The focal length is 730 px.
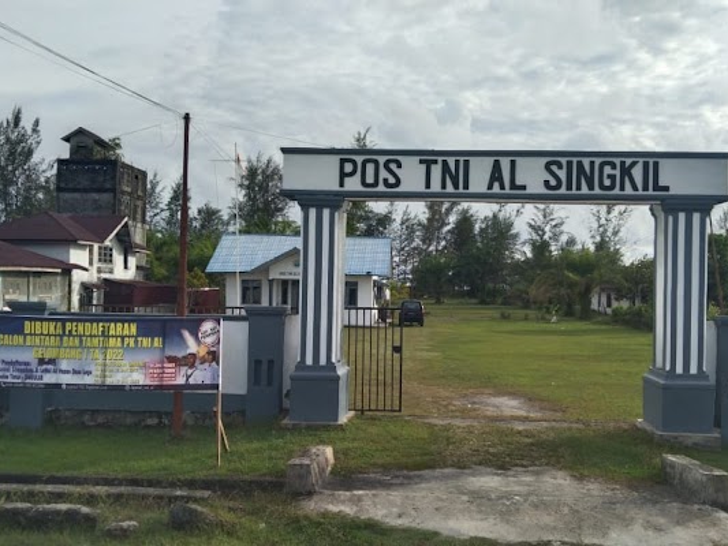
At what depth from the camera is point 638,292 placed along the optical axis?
45870 millimetres

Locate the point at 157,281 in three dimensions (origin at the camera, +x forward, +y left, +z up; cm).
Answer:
(4919, 1358, -59)

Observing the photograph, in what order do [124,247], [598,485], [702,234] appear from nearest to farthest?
[598,485], [702,234], [124,247]

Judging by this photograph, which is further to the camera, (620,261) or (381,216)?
(381,216)

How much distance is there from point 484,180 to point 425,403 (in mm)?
4451

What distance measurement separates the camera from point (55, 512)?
6.20m

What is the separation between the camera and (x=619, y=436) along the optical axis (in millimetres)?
9733

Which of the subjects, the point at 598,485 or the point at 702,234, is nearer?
the point at 598,485

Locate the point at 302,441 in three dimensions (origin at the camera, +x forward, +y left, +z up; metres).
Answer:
(9.21, 0.76, -2.11)

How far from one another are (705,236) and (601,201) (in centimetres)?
145

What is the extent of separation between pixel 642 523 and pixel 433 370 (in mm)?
11158

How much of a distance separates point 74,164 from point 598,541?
153 ft

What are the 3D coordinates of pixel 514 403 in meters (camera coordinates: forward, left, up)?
(12.73, -2.65, -2.30)

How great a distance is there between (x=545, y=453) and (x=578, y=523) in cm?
261

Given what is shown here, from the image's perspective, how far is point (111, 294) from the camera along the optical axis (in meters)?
37.2

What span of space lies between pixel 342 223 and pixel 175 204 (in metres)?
68.0

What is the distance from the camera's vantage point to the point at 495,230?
250 feet

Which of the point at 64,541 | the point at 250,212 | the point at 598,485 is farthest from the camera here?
the point at 250,212

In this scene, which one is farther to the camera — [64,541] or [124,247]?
[124,247]

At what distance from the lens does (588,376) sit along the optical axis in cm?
1643

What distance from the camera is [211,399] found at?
1020 centimetres

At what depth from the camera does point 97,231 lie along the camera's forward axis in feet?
128

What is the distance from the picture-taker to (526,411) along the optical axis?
11911mm
